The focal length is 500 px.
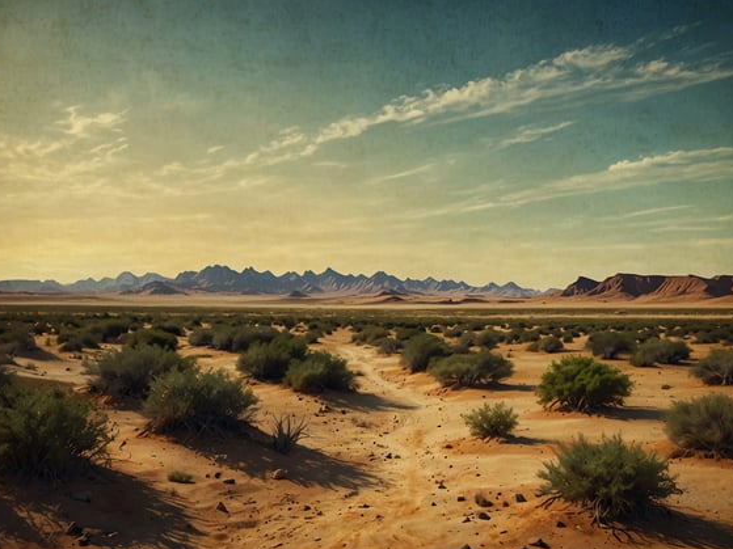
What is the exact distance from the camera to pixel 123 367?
13499 mm

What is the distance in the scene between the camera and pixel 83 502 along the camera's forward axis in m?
6.90

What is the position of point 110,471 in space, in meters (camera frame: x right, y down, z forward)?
(-4.10, 3.17, 8.07)

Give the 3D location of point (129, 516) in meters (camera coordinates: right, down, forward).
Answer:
(-3.26, 3.34, 6.89)

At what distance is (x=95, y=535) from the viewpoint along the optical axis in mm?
6296

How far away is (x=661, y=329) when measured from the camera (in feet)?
145

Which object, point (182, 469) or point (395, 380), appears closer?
point (182, 469)

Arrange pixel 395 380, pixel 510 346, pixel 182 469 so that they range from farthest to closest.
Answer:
pixel 510 346 → pixel 395 380 → pixel 182 469

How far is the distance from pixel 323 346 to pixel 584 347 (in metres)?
16.2

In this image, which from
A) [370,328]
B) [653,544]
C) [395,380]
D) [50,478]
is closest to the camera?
[653,544]

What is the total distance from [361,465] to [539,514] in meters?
4.31

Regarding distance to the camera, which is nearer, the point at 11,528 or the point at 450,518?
the point at 11,528

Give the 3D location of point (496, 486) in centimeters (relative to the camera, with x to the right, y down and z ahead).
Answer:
(224, 367, 854)

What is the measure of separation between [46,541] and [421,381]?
51.7 ft

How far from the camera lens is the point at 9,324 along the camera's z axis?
3399 cm

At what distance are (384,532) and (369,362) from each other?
19.9 m

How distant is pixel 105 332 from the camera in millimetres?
31291

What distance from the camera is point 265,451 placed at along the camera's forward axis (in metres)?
10.1

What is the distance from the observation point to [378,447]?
11790 millimetres

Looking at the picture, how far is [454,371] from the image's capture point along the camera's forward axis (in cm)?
1847

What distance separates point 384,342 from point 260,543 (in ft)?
77.3

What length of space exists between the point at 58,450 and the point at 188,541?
2441 mm
